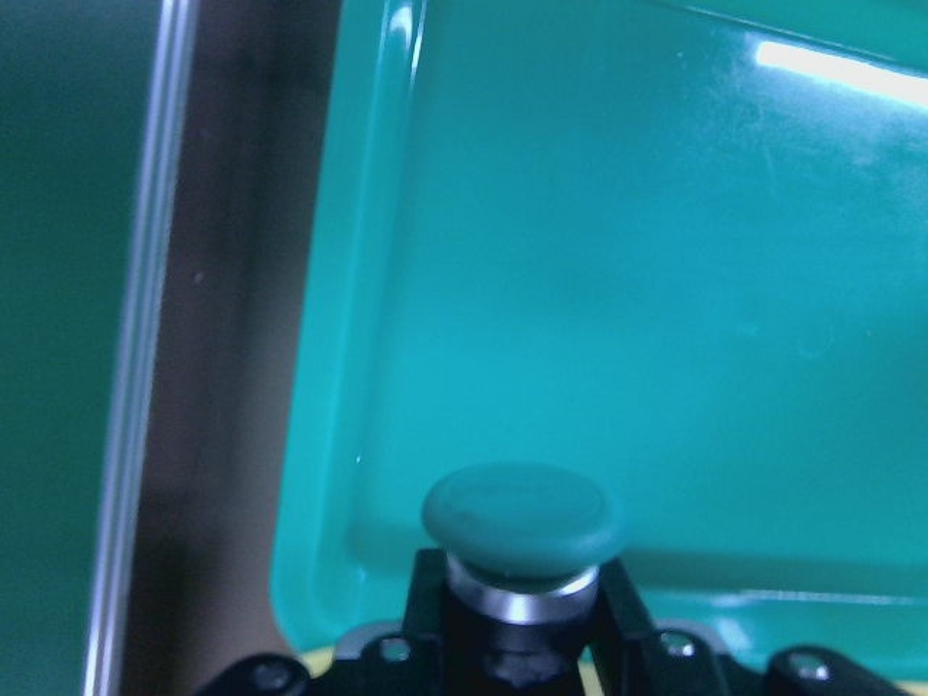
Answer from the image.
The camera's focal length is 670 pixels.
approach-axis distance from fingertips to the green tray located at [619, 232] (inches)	2.9
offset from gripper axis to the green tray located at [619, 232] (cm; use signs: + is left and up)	(-3.9, 9.1)
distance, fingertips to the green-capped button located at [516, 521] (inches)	1.3
